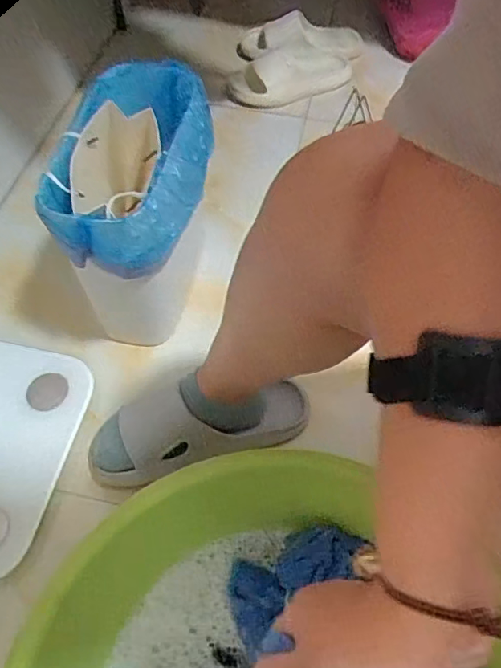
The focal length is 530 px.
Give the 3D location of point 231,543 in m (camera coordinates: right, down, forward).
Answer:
(-0.022, 0.242, 0.610)

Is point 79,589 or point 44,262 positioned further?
point 44,262

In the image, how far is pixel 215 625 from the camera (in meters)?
0.564

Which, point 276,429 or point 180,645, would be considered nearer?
point 180,645

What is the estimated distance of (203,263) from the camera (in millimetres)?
826

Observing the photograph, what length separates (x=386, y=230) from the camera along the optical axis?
10.00 inches

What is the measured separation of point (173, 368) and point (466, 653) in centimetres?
59.9

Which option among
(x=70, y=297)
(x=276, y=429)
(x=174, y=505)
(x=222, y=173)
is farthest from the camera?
(x=222, y=173)

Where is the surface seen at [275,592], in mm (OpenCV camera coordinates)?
(28, 282, 576)

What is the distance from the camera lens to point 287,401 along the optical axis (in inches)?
26.56

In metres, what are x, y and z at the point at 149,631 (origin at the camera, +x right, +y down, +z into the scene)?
(-0.107, 0.316, 0.561)

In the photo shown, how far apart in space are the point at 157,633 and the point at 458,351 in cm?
49.9

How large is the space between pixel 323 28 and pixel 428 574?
124.4 cm

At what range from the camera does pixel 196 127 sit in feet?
2.082

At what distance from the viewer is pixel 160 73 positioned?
2.142ft

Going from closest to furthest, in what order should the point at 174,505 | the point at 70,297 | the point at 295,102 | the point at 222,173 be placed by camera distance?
1. the point at 174,505
2. the point at 70,297
3. the point at 222,173
4. the point at 295,102

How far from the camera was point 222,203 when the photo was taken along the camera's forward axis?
3.103ft

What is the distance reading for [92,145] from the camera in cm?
62.3

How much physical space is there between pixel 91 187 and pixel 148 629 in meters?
0.523

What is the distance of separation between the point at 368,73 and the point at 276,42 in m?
0.272

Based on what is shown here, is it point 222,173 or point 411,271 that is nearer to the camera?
point 411,271

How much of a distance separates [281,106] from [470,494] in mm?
1001

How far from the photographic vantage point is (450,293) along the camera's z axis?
0.267 m
